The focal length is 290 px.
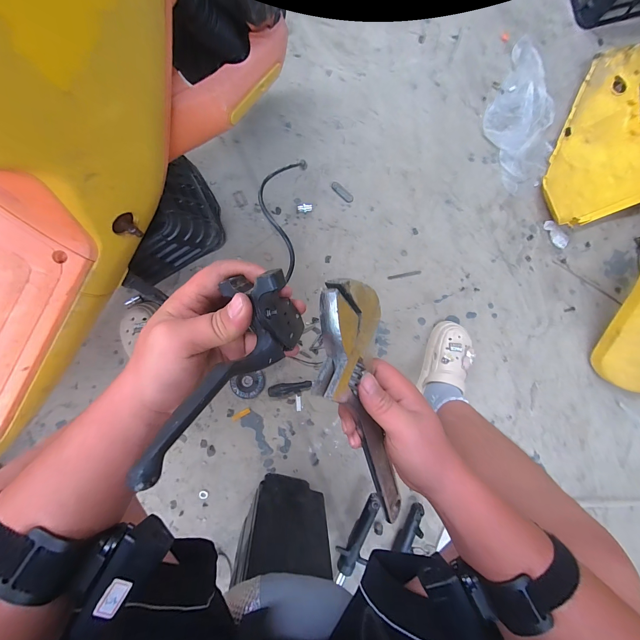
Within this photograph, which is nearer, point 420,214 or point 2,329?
point 2,329

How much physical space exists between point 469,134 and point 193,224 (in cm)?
78.2

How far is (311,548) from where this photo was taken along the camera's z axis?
569 mm

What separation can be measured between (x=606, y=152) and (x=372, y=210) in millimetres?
690

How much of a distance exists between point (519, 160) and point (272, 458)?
3.504 ft

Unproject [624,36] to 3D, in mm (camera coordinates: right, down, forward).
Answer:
(914, -850, 864)

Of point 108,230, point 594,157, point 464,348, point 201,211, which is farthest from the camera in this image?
point 594,157

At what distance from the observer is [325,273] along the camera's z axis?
2.509ft

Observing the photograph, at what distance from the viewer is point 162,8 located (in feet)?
1.036

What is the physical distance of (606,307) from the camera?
84.5 centimetres

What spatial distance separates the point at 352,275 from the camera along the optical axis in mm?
768

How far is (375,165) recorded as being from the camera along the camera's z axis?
801 millimetres

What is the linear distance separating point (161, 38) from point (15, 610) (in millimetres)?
528

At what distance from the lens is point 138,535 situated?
0.210 meters

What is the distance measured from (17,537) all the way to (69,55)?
0.384m

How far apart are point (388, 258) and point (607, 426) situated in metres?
0.811

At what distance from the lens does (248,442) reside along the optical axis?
2.489 feet

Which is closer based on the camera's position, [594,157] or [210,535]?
[210,535]

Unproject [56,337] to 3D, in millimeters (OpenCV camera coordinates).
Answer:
(-426, 28, 466)

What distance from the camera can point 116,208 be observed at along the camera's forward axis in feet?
1.418

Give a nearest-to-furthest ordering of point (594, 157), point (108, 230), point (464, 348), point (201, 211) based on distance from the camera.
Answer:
point (108, 230) < point (201, 211) < point (464, 348) < point (594, 157)

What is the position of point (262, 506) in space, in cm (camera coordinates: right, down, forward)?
(-12.2, 39.8, 61.7)
